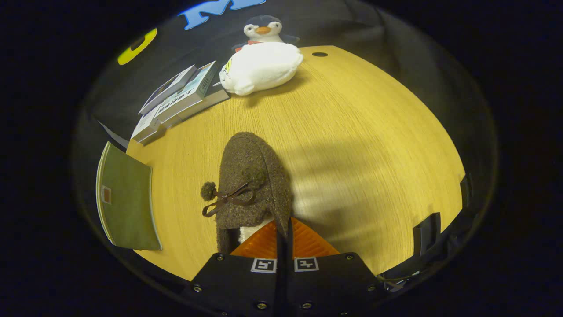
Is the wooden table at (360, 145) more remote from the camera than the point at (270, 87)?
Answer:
no
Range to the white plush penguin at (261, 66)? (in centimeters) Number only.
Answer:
20.7
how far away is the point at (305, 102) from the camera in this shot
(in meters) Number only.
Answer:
0.254
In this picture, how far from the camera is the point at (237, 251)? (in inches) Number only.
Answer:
3.3
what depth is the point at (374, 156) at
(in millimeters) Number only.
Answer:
195
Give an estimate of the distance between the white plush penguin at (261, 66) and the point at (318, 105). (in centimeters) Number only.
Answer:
13.9
